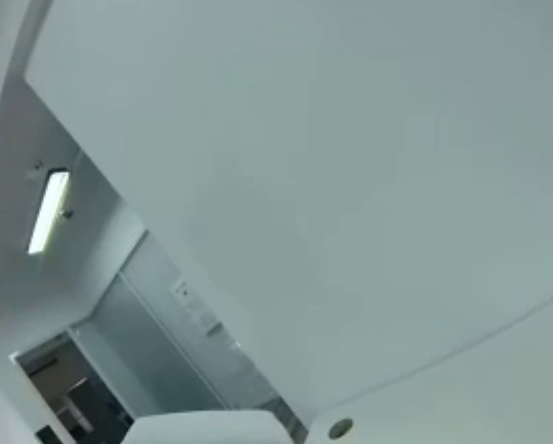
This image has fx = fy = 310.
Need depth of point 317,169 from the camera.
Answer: 25.4 in.
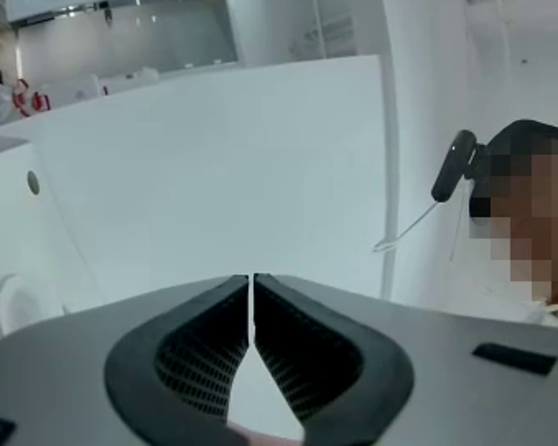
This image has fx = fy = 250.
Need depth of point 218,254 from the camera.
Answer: 37.0 in.
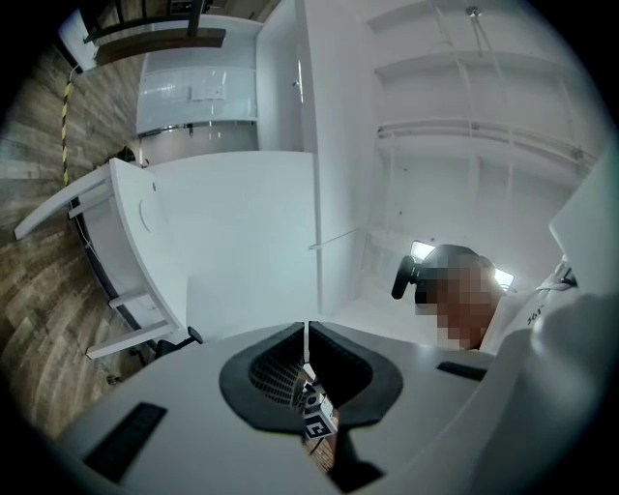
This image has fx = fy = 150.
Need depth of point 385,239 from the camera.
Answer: 88.4 in.
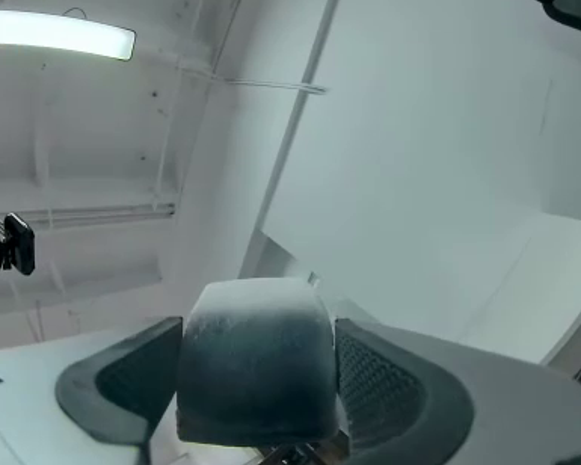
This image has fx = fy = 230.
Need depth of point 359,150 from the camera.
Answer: 49.2 in.
